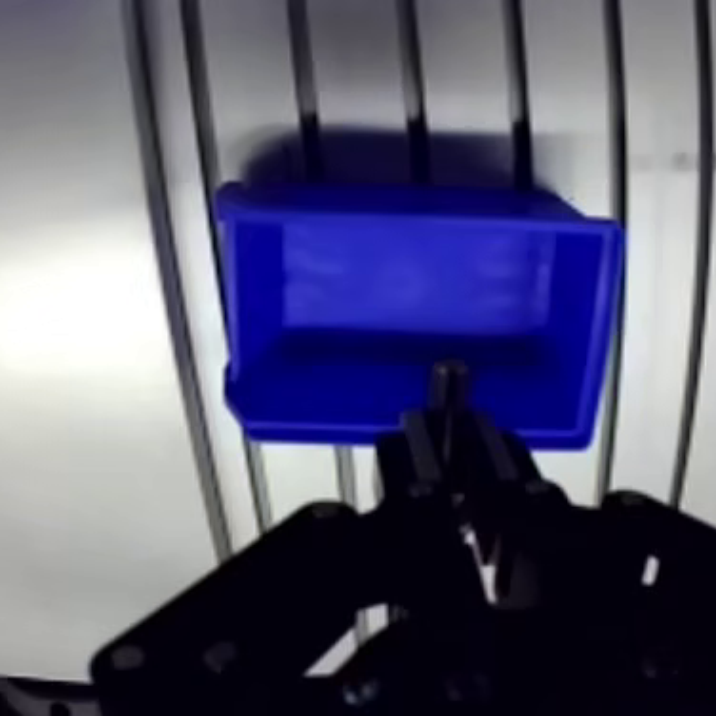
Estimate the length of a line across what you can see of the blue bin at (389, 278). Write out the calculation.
Actual span ≈ 17.1 cm
Opposite edges: (226, 311), (613, 320)
Apparent span = √((613 − 226)² + (320 − 311)²) = 387 px
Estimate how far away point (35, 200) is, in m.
0.341
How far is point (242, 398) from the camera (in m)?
0.335
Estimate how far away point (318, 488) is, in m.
0.410
